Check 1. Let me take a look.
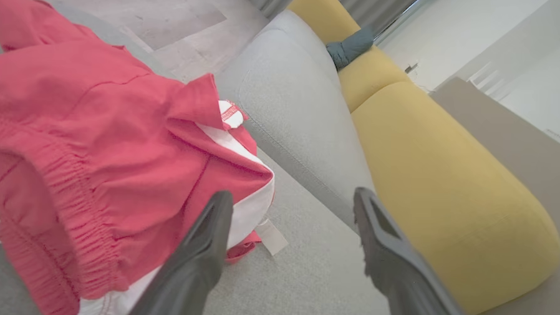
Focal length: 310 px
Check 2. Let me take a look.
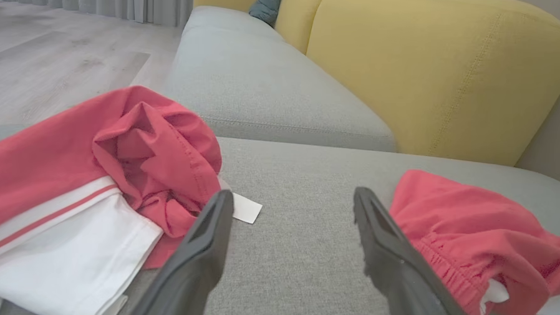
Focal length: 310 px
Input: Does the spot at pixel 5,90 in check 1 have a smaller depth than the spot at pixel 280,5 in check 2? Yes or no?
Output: yes
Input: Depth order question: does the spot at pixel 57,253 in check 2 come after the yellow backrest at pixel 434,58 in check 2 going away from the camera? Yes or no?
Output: no
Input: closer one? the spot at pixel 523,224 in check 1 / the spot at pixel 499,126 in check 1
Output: the spot at pixel 523,224 in check 1
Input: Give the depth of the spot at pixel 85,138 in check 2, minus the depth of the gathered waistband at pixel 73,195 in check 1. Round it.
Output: 9 centimeters
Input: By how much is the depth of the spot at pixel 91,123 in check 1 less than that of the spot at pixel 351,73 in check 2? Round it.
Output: 94 centimeters
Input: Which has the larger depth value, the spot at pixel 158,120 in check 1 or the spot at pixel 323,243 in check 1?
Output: the spot at pixel 323,243 in check 1
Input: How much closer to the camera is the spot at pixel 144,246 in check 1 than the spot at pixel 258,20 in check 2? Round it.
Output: 203 centimeters
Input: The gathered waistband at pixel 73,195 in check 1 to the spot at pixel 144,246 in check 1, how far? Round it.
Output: 5 centimeters
